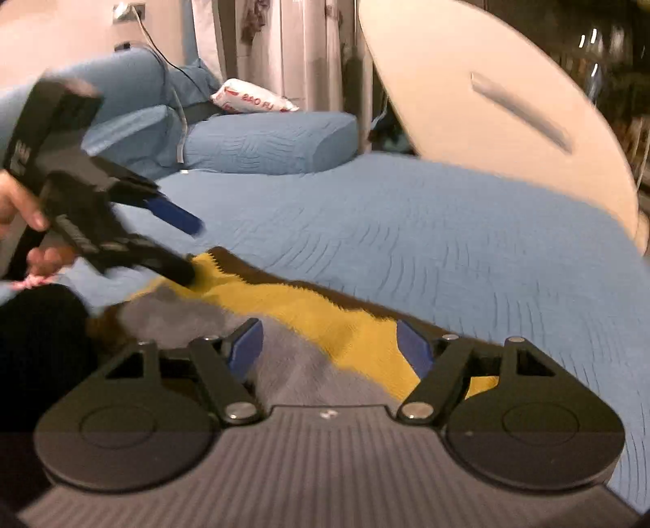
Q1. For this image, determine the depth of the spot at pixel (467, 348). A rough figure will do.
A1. 84 millimeters

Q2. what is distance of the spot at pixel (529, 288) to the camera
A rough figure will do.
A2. 324 millimeters

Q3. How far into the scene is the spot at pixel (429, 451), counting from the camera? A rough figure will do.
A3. 45 millimeters

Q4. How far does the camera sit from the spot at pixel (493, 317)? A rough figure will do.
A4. 282 millimeters

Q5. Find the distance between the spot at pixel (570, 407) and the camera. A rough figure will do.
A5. 45 millimeters

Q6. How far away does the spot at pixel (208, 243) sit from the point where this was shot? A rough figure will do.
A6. 437 millimeters

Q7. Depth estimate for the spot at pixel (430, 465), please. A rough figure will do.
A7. 41 millimeters

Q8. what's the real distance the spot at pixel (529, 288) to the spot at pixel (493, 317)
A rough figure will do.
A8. 95 millimeters

